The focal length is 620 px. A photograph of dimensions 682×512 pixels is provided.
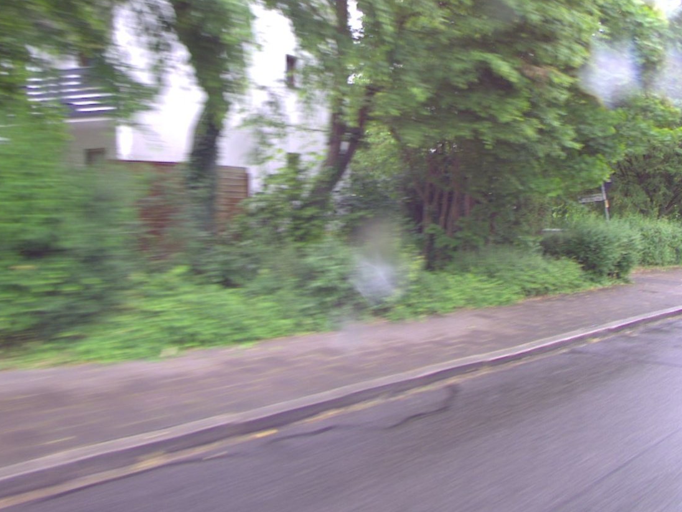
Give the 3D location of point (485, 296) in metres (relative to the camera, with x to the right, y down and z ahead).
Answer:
(2.65, 0.72, 11.74)

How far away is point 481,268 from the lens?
42.4 feet

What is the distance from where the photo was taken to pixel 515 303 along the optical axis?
38.7ft

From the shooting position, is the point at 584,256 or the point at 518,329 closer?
the point at 518,329

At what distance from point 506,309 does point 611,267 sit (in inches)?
272

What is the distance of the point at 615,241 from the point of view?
1627 centimetres

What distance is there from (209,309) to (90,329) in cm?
138

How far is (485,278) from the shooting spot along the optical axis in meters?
12.6

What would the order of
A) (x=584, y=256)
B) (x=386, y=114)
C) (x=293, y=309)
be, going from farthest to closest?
(x=584, y=256) > (x=386, y=114) > (x=293, y=309)

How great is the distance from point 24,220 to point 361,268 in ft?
15.9

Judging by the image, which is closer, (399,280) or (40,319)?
(40,319)

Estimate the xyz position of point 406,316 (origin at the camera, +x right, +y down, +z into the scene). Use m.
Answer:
(0.95, 0.85, 9.26)

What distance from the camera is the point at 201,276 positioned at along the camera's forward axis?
9.10 metres

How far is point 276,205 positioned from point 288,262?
256 centimetres

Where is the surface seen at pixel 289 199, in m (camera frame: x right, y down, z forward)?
(-1.02, -1.06, 12.00)

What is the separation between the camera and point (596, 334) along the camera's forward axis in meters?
9.71

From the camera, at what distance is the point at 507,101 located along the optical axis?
873 cm

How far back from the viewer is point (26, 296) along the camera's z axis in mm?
5533

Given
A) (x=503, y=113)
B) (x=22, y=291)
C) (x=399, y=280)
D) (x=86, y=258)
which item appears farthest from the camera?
(x=399, y=280)

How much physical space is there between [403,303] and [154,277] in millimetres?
4133

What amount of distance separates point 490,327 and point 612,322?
2.47 m

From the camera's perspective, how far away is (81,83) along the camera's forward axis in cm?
622

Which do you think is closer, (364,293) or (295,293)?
(295,293)
